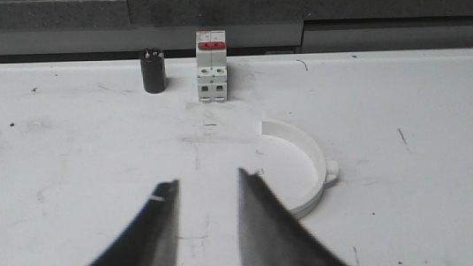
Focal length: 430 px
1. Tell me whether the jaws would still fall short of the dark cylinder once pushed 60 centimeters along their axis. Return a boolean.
false
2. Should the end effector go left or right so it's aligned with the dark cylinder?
Left, I think.
